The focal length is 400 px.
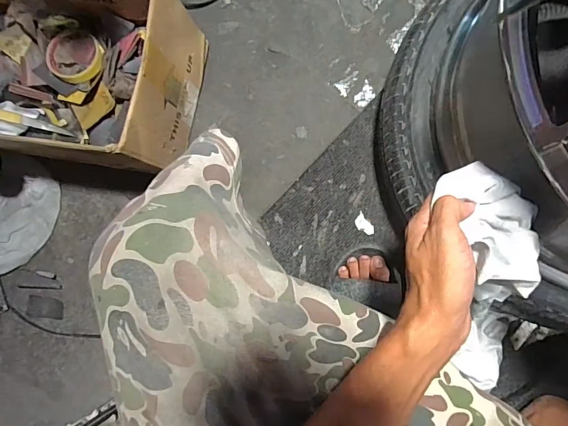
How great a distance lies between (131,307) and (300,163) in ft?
1.47

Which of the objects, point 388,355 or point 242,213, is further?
point 242,213

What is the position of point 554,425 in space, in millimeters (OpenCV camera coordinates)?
(333, 262, 483)

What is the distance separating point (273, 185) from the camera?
66.9cm

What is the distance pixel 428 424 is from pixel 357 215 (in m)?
0.34

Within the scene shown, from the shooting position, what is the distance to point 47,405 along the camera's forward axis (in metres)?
0.69

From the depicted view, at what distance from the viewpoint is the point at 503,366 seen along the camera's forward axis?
1.966 ft

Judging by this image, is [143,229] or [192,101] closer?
[143,229]

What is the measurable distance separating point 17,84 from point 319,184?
495mm

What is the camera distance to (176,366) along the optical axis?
0.840 feet

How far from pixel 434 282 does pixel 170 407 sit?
0.20 metres

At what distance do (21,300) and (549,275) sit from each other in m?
0.82

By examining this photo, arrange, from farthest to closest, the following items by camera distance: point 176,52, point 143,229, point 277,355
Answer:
point 176,52 → point 277,355 → point 143,229

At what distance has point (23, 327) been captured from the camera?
71.2 centimetres

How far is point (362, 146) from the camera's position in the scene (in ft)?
2.12

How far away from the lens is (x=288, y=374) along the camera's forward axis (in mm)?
294

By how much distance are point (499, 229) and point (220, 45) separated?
548 millimetres

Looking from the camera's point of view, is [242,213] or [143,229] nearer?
[143,229]

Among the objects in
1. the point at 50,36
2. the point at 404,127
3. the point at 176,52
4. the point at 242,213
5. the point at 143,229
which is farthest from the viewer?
the point at 50,36

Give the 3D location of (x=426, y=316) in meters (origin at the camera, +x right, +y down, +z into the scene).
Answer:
(0.100, 0.073, 0.276)

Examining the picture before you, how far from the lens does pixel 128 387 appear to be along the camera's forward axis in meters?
0.27

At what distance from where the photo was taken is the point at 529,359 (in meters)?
0.58

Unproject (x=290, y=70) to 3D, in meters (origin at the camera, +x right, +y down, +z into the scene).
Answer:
(0.011, -0.240, 0.667)
